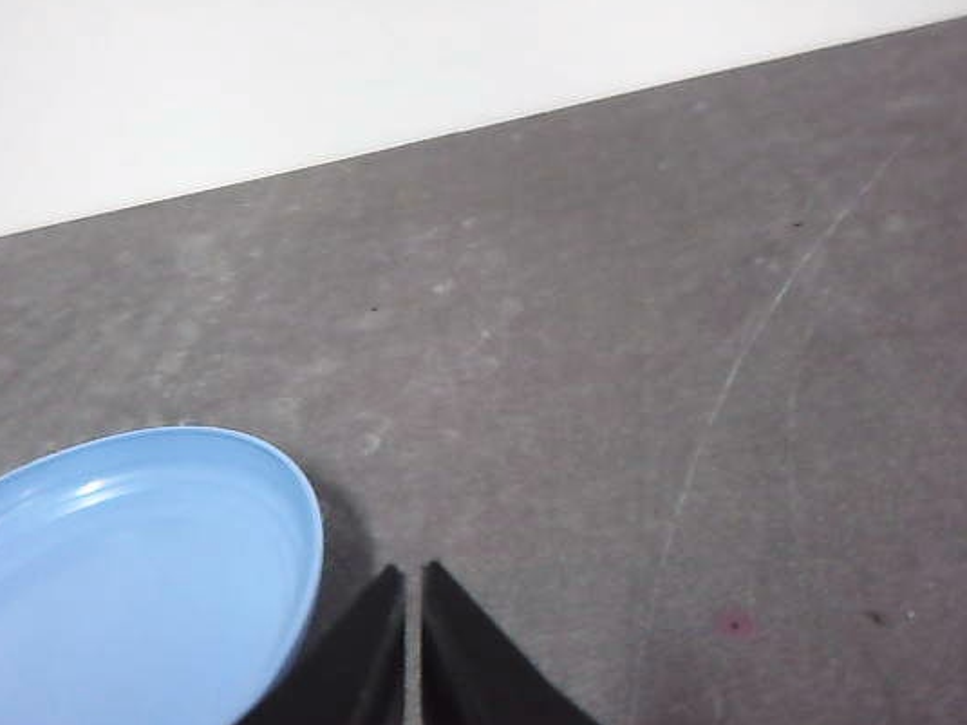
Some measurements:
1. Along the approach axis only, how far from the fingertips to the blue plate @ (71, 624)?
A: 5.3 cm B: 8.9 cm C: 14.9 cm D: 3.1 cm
C
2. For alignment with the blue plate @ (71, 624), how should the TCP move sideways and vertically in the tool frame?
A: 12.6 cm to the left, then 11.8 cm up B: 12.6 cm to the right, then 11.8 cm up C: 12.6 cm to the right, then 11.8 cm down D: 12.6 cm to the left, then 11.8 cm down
D
